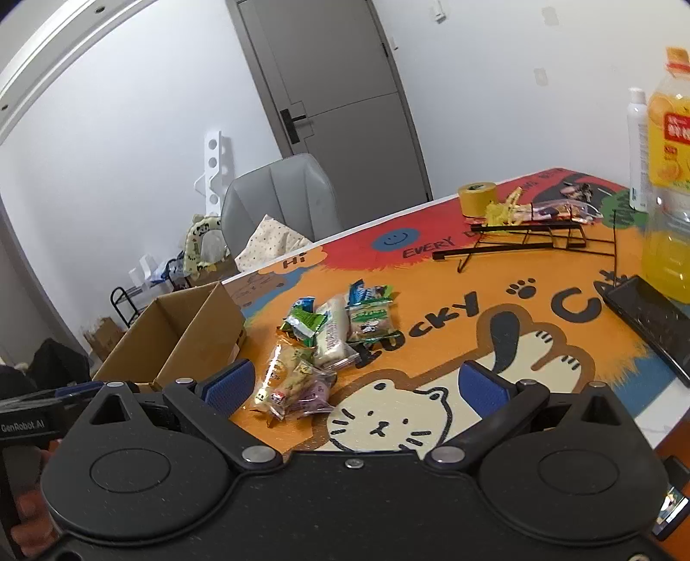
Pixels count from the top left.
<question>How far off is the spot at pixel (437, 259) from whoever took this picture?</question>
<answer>It's 49.9 centimetres away.</answer>
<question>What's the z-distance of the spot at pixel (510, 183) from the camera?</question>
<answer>Roughly 69.4 centimetres from the viewpoint.</answer>
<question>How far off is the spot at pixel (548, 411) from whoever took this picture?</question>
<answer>Roughly 7.5 centimetres.</answer>
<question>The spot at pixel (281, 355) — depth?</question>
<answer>Roughly 34.0 centimetres.</answer>
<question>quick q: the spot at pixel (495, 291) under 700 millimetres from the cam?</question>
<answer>Yep.</answer>
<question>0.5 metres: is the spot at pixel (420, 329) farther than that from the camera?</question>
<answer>Nope.</answer>
